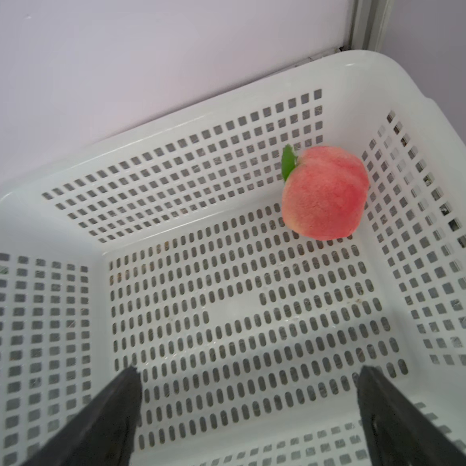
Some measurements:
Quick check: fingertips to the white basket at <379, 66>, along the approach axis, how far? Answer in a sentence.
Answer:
Along where the gripper points, the separation between its tips and the white basket at <379, 66> is 0.153 m.
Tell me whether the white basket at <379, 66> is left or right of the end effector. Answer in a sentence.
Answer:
Compared with the jaws, the white basket at <379, 66> is off to the right.
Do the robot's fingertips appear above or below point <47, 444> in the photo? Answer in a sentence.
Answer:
In the photo, the robot's fingertips are above point <47, 444>.
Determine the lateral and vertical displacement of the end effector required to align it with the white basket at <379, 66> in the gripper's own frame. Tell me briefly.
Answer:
Shift 0.090 m to the right and 0.101 m up.
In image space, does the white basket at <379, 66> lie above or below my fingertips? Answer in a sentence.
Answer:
In the image, the white basket at <379, 66> is above the fingertips.
